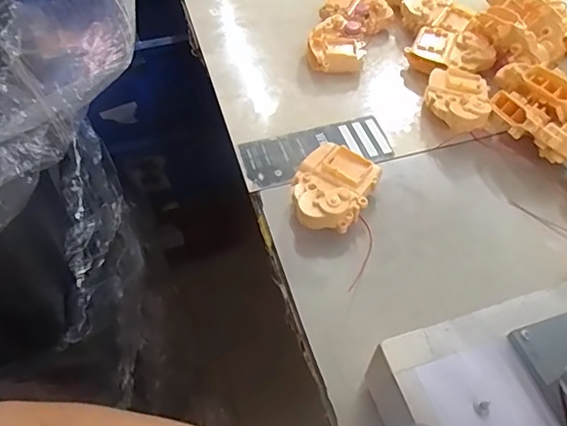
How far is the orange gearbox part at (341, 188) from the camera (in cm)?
50.5
